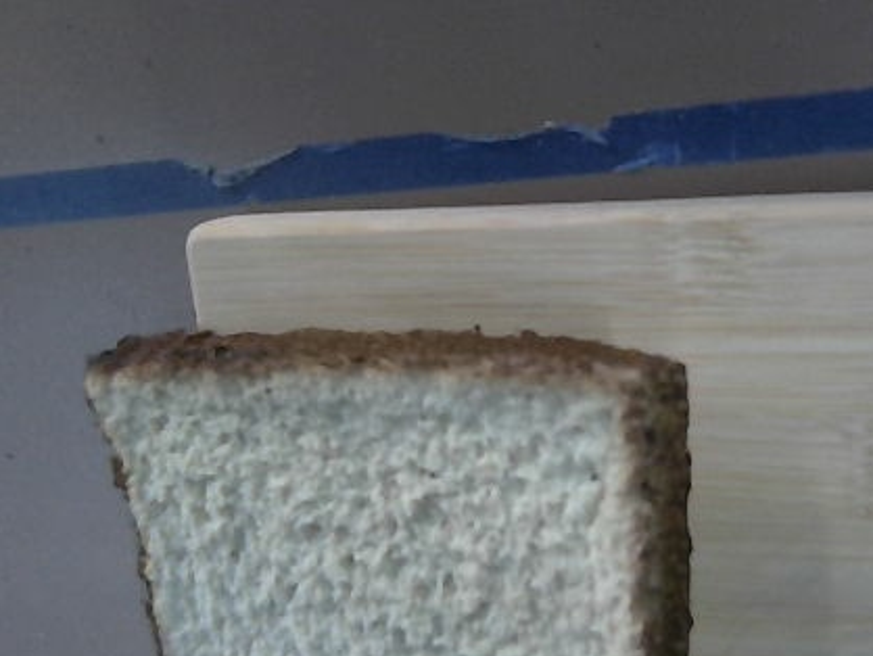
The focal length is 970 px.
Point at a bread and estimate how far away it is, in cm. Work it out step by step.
Position in the image: (414, 535)
Endpoints: (154, 619), (686, 602)
Size in the image = sqrt((686 - 154)**2 + (619 - 602)**2) = 532 px
True size ~ 9.6 cm
Depth = focal length * true size / size in the image = 970 * 9.6 / 532 = 17.5 cm
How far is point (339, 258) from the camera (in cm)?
17.9
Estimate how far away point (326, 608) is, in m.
0.17
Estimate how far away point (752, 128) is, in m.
0.17
